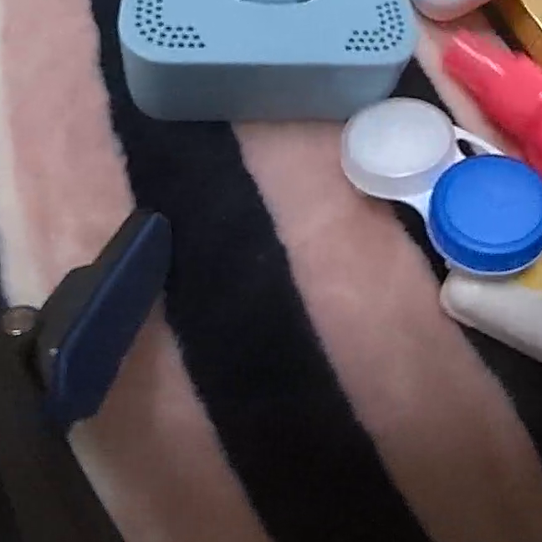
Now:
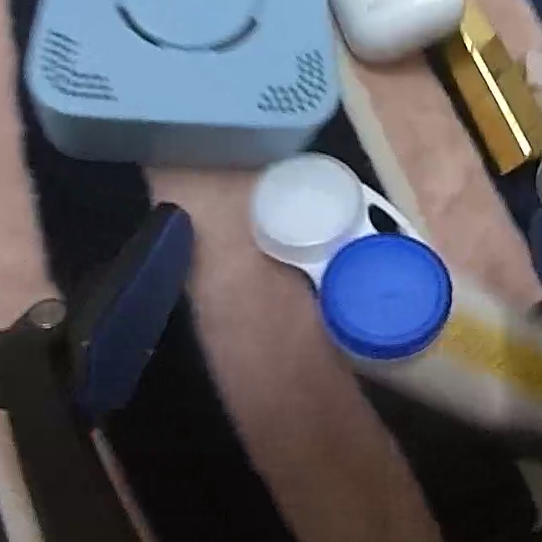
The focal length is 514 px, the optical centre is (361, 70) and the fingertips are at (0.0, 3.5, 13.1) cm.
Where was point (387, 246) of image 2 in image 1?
[489, 163]
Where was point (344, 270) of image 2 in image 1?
[452, 186]
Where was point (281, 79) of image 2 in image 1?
[364, 25]
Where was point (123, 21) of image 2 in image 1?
out of view
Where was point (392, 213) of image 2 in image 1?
[482, 145]
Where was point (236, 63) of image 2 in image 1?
[319, 12]
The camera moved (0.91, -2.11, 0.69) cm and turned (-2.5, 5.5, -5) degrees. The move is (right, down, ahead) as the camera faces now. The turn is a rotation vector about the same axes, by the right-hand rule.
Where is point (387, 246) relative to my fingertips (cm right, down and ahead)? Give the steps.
In image 1: (489, 163)
Lens distortion: small
With the camera's turn undone = (489, 163) rotated by (2.5, -5.5, 5) degrees = (430, 147)
Shift in y = 147 - 246 = -99 px
Pixels from centre = 147 - 70 = 77 px
Depth = (focal length * move down - pixels from centre * move ahead) / shift = (514 * (-2.11) - 77 * 0.69) / (-99) = (-1084.54 - 53.13) / (-99) = -1137.67 / (-99) = 11.5 cm
Right of the camera ~ 0.6 cm
Down from the camera ~ 4.1 cm
Offset = (right, down, depth) - fingertips = (0.6, 4.1, 11.5) - (0.0, 3.5, 13.1) = (0.6, 0.6, -1.6) cm
Between the fingers? yes
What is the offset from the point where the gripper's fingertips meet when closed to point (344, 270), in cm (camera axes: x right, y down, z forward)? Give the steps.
In image 1: (452, 186)
Lens distortion: too large to triangulate
Depth by eye ~ 11.4 cm
Right of the camera ~ -0.4 cm
Down from the camera ~ 4.7 cm
Offset = (right, down, depth) - fingertips = (-0.4, 4.7, 11.4) - (0.0, 3.5, 13.1) = (-0.4, 1.2, -1.7) cm
Between the fingers? yes
